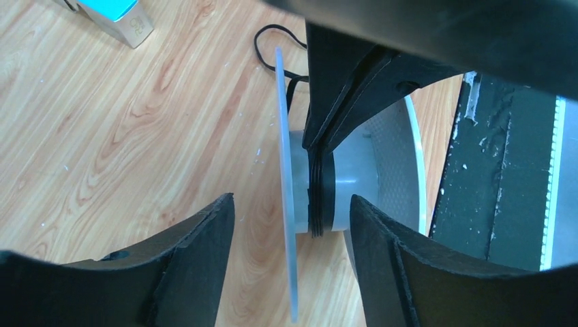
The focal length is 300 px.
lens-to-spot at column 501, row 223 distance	32.5 cm
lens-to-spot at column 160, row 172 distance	33.5 cm
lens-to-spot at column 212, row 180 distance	33.4 cm
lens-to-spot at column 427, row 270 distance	6.4 cm
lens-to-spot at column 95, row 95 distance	36.1 cm
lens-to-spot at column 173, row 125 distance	35.3 cm
